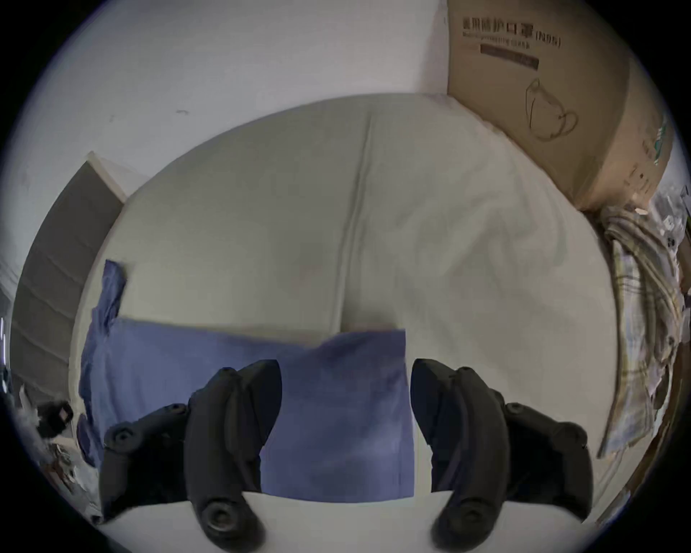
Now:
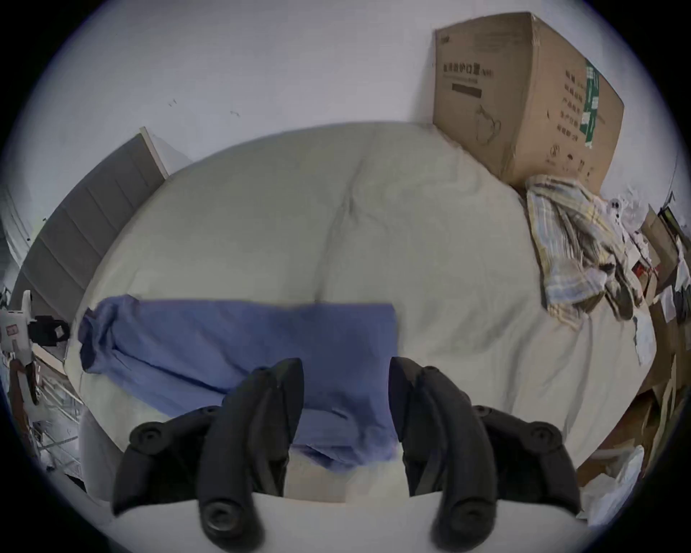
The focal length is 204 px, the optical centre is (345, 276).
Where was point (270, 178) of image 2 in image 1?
[202, 232]
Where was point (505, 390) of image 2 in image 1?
out of view
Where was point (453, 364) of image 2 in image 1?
out of view
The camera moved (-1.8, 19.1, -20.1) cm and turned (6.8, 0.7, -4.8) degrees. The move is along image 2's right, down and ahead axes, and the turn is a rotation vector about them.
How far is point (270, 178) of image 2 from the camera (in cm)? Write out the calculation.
In image 1: (202, 232)
Lens distortion: too large to triangulate
Estimated depth ≈ 45.0 cm
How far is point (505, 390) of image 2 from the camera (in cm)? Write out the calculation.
In image 1: out of view, so can't triangulate
Estimated depth ≈ 15.1 cm
